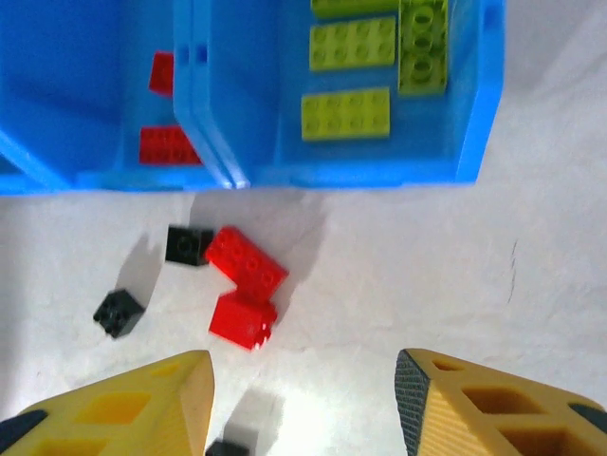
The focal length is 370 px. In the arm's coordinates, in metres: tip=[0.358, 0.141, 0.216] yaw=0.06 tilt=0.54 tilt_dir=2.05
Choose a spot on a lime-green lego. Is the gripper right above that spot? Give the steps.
Lime-green lego: at (355, 114)
Spot straight below the gripper: (366, 281)
Gap right in the picture ≈ -0.004 m
Gap up in the picture ≈ 0.121 m
Picture right, in the arm's axes = (cos(yaw), sin(yaw)) = (cos(0.06), sin(0.06)) = (0.998, 0.060)
Picture up, in the arm's axes = (-sin(yaw), cos(yaw)) = (-0.060, 0.998)
Move = gap right × picture right + gap up × picture up = -0.004 × (0.998, 0.060) + 0.121 × (-0.060, 0.998) = (-0.011, 0.121) m
Target = tip + move = (0.358, 0.141) + (-0.011, 0.121) = (0.347, 0.262) m
Length of the move = √((-0.011)² + 0.121²) = 0.121 m
Lined up (within 0.02 m)? 0.121 ≥ 0.02, so no
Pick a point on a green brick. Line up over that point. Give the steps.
Green brick: at (422, 18)
Spot straight below the gripper: (366, 281)
Gap right in the picture ≈ 0.044 m
Gap up in the picture ≈ 0.184 m
Picture right, in the arm's axes = (cos(yaw), sin(yaw)) = (cos(0.06), sin(0.06)) = (0.998, 0.060)
Picture up, in the arm's axes = (-sin(yaw), cos(yaw)) = (-0.060, 0.998)
Move = gap right × picture right + gap up × picture up = 0.044 × (0.998, 0.060) + 0.184 × (-0.060, 0.998) = (0.033, 0.186) m
Target = tip + move = (0.358, 0.141) + (0.033, 0.186) = (0.391, 0.327) m
Length of the move = √(0.033² + 0.186²) = 0.189 m
Lined up before the move (within 0.02 m)? 0.189 ≥ 0.02, so no
